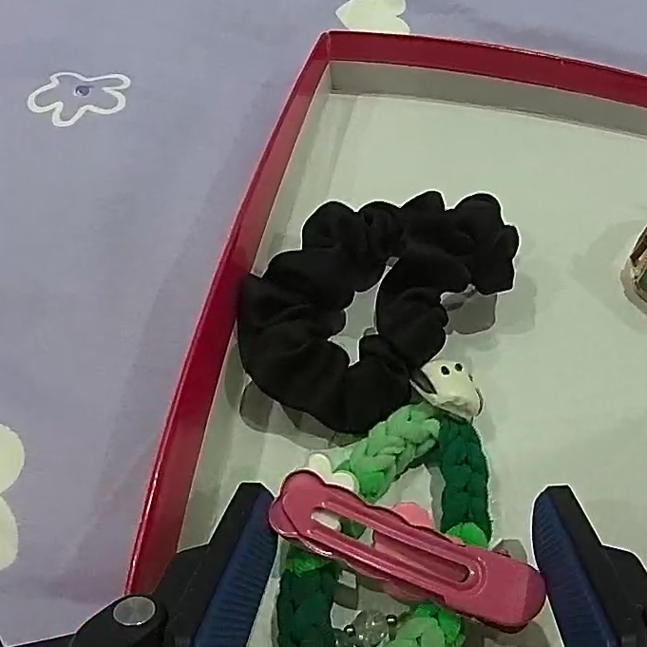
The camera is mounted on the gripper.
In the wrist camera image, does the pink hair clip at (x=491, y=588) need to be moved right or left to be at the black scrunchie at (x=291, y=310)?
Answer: Left
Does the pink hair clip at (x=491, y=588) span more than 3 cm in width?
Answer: No
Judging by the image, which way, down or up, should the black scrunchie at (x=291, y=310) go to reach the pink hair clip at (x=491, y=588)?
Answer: Down
